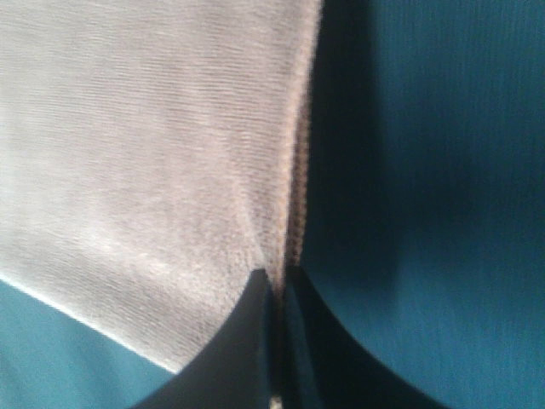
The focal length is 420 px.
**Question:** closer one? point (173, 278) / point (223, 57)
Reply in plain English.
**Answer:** Point (223, 57) is in front.

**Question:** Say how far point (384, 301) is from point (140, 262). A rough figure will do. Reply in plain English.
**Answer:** It comes to 9 cm.

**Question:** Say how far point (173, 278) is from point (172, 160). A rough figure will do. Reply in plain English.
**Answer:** Close to 4 cm.

